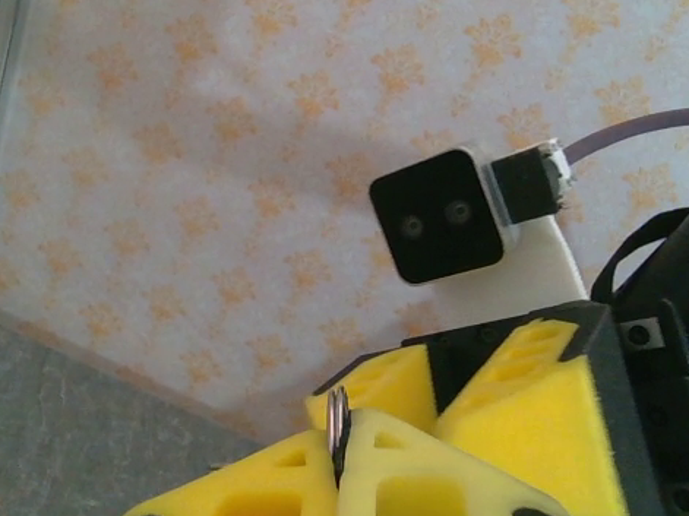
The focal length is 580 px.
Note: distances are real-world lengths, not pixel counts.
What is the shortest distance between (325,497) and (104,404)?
0.667 metres

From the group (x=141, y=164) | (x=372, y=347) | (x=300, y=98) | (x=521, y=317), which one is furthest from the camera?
(x=372, y=347)

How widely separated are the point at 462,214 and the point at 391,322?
19.62 inches

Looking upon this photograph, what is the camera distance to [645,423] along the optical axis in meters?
0.167

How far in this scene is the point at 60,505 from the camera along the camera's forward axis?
53.5 centimetres

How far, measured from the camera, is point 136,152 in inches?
25.37

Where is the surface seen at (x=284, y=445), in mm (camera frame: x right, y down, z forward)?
(-9, 27, 83)

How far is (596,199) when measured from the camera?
1.977ft

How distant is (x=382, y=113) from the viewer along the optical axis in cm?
59.7

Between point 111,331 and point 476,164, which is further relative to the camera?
point 111,331

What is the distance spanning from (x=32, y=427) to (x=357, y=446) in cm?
62.1

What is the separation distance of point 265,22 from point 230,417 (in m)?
0.491

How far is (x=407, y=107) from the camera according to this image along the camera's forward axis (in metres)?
0.591

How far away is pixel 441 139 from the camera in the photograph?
1.966 ft

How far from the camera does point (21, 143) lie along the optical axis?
65.5cm

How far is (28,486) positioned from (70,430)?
0.079 metres

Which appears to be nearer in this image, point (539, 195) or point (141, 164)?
point (539, 195)

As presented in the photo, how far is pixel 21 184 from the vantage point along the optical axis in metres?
0.676

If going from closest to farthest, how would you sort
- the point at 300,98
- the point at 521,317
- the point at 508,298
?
the point at 521,317 < the point at 508,298 < the point at 300,98

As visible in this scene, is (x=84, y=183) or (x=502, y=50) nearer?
(x=502, y=50)

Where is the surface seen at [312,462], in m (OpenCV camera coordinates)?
(-0.004, 0.027, 0.078)

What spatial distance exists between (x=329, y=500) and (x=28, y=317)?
0.795m

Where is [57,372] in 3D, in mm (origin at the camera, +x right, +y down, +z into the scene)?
(-335, 133, 668)
